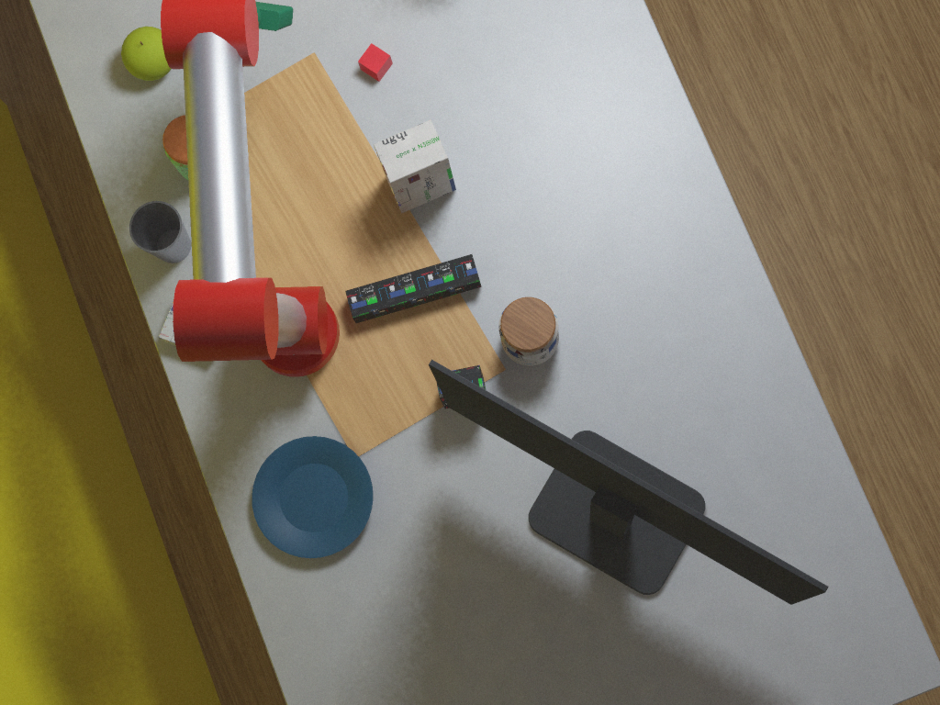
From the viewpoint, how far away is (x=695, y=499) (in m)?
2.482

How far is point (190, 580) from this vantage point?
3.319m

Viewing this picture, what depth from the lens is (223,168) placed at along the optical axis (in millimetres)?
2099

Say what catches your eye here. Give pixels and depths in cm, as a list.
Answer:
- cup [160, 231]: 260.4 cm
- box [413, 288]: 253.3 cm

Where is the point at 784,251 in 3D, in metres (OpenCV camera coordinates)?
(0.618, -0.197, 3.366)

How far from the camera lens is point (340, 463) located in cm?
252.2

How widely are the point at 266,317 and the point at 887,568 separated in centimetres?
100.7

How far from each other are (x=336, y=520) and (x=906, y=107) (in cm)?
156.9

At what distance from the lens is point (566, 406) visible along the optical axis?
8.298 feet

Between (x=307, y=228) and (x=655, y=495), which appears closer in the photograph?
(x=655, y=495)

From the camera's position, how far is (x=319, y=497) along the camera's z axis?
2521 mm

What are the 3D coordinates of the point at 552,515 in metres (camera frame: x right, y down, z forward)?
(0.119, 0.237, 2.491)

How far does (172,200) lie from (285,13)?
1.332 ft

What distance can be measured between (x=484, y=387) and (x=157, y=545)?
1079mm

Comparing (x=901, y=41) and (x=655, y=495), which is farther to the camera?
(x=901, y=41)

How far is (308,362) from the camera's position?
2528 mm

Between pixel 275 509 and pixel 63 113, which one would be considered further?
pixel 63 113

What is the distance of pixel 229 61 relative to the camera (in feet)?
7.123
